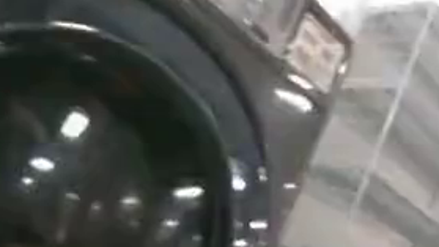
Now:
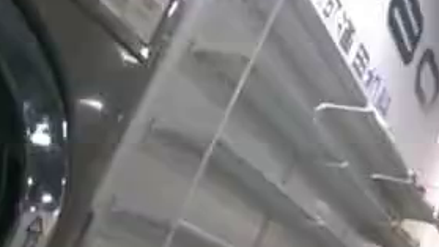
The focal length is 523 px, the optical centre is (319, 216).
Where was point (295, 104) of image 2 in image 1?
[438, 129]
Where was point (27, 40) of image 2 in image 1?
[234, 104]
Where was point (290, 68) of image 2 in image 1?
[432, 94]
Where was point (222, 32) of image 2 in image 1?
[366, 68]
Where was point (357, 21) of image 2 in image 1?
out of view
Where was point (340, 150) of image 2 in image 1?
out of view
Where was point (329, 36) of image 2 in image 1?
out of view
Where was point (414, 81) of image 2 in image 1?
out of view
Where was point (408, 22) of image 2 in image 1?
out of view
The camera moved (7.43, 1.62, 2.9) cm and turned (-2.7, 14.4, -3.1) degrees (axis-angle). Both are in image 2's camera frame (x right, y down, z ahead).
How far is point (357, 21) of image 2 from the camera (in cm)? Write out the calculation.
Match in image 1: out of view, so can't triangulate
Depth ≈ 290.9 cm
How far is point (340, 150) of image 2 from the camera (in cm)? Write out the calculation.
Match in image 1: out of view, so can't triangulate
Depth ≈ 292.9 cm
